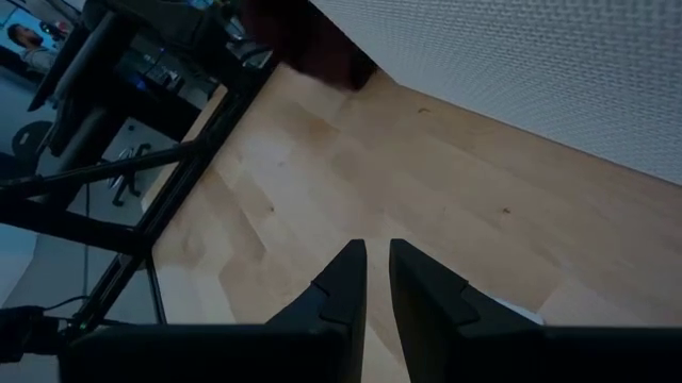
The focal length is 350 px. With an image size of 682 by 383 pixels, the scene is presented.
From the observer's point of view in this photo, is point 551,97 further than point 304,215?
No

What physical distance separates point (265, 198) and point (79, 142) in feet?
2.40

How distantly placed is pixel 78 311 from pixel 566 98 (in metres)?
0.90

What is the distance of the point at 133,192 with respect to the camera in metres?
3.41

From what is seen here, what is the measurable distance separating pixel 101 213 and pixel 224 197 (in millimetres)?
3726

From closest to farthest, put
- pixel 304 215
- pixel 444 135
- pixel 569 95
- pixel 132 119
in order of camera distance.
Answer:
pixel 569 95, pixel 444 135, pixel 304 215, pixel 132 119

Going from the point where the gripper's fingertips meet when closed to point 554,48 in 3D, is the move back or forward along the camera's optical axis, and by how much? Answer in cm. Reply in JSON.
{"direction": "forward", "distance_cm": 4.8}

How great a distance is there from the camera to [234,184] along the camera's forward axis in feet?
1.83

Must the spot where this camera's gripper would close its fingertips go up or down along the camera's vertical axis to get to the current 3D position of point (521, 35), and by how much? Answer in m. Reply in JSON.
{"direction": "up", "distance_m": 0.094}

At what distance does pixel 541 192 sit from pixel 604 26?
0.15 meters

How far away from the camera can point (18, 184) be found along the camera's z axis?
509mm

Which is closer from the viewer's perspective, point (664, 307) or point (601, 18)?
point (601, 18)

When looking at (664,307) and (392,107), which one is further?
(392,107)

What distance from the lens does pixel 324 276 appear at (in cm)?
7.7

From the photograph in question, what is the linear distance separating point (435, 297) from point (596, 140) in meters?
0.22

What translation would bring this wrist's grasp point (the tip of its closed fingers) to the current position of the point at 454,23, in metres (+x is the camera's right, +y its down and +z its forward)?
(0.053, -0.114, 0.083)

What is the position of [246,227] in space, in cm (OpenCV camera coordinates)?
(-13.5, 4.8, 49.0)

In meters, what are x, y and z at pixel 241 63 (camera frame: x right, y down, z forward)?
(-0.177, -0.231, 0.608)

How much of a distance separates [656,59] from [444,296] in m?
0.14

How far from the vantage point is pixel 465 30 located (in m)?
0.19

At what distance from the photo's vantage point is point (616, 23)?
124mm

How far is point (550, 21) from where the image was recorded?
0.470 ft

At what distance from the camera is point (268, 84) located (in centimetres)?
63.5

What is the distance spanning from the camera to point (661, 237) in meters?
0.20

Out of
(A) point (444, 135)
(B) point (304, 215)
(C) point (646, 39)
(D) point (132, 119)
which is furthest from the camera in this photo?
(D) point (132, 119)

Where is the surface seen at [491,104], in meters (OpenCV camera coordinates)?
(0.121, -0.071, 0.276)

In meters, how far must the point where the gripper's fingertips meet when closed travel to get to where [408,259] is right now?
0.02
